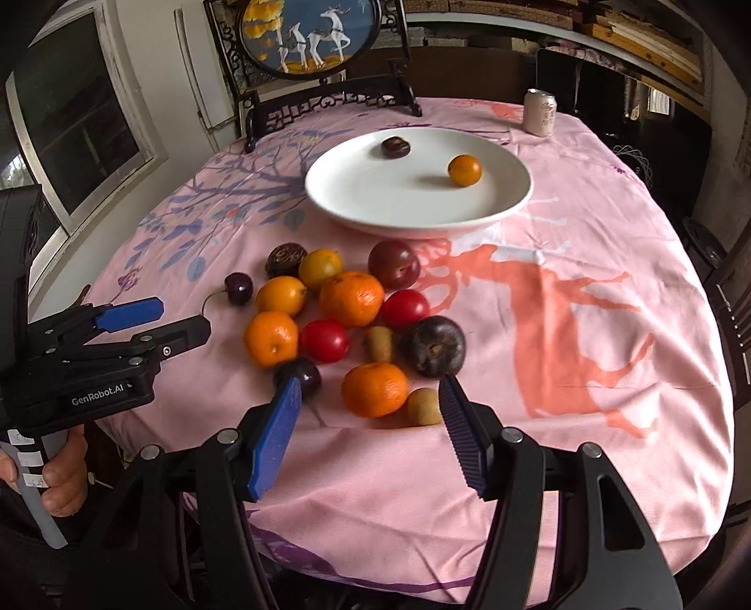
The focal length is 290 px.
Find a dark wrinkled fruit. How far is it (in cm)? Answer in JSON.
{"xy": [395, 147], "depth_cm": 34.7}
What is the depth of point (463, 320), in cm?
20.3
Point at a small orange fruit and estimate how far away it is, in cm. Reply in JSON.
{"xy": [464, 170], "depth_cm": 28.4}
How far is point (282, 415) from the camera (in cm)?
9.3
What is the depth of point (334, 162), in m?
0.342
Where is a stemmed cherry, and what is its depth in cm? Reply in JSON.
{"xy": [238, 287], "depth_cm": 22.9}
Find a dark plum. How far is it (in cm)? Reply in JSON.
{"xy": [436, 345], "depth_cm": 16.9}
